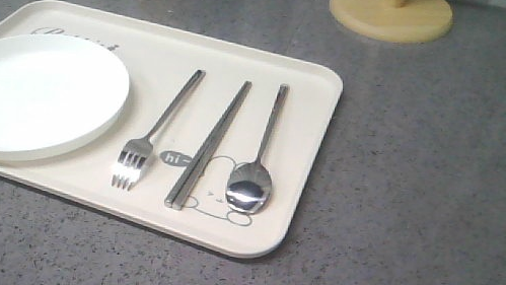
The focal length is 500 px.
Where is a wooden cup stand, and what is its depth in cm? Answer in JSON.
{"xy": [391, 9], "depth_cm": 61.6}
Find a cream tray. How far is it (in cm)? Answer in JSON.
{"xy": [159, 55], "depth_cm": 54.7}
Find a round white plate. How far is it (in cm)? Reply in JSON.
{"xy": [26, 97], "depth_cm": 48.3}
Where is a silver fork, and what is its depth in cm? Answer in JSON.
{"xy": [137, 149], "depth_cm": 42.3}
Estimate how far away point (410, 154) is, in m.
0.456
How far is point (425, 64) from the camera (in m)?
0.558
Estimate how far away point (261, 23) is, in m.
0.608
